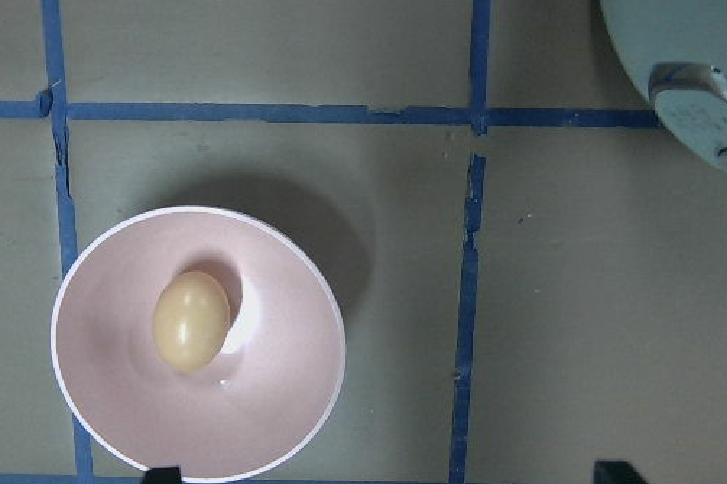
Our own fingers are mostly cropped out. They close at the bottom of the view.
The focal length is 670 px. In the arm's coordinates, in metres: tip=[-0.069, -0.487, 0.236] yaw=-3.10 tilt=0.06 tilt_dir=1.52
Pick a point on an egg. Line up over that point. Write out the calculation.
Egg: at (192, 305)
Going straight down, the gripper lands at: (356, 266)
Gap right in the image ~ -0.091 m
Gap up in the image ~ -0.012 m
Image right, in the arm's axes = (cos(yaw), sin(yaw)) = (cos(-3.10), sin(-3.10)) = (-0.999, -0.042)
Image up, in the arm's axes = (-sin(yaw), cos(yaw)) = (0.042, -0.999)
Move = gap right * image right + gap up * image up = -0.091 * (-0.999, -0.042) + (-0.012) * (0.042, -0.999) = (0.090, 0.016) m
Target = tip + move = (-0.069, -0.487) + (0.090, 0.016) = (0.021, -0.471) m
Length of the move = sqrt(0.090**2 + 0.016**2) = 0.091 m
Lined up before the move (within 0.02 m)? 0.091 >= 0.02, so no
